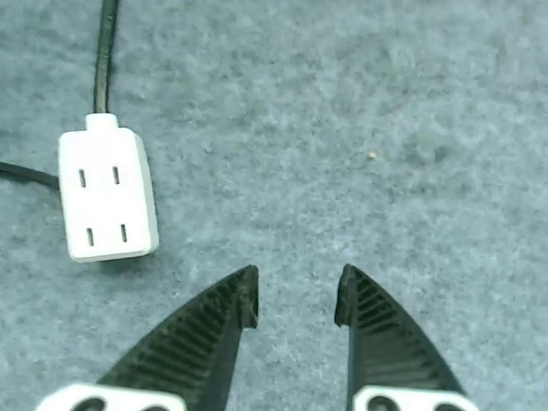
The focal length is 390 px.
The real-world distance between the surface at (313,389) and the surface at (146,179) is approximately 4 inches.
From where the picture was taken, the surface at (146,179) is about 6 inches away.
Looking at the surface at (362,203) and the surface at (205,324), the camera sits closer to the surface at (205,324).
The surface at (5,137) is at a depth of 6 inches.
The depth at the surface at (449,101) is 6 inches.
